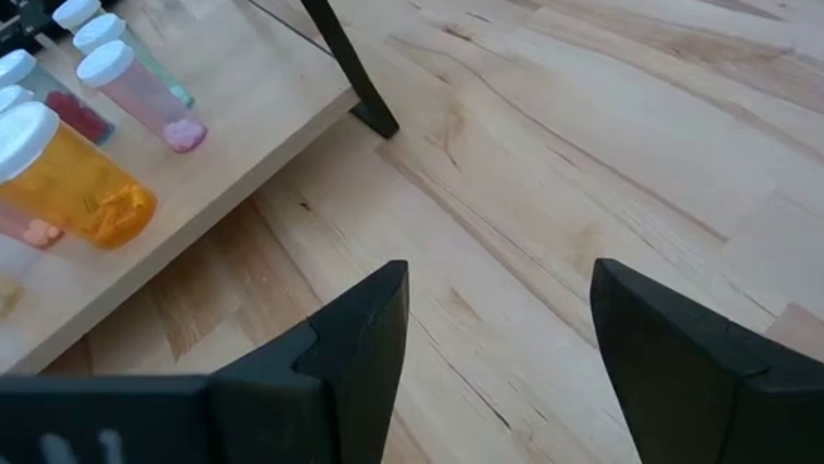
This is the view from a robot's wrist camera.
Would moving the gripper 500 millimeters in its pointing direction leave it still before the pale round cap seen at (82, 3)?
No

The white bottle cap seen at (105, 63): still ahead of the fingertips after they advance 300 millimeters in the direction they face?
No

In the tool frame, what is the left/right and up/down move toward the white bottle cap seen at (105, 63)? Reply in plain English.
Lining the jaws up with the white bottle cap seen at (105, 63) requires a translation of 182 millimeters to the left and 34 millimeters up.

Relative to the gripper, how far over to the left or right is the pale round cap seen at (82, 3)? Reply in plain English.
Lining my fingers up with the pale round cap seen at (82, 3) takes a sideways move of 237 millimeters to the left.

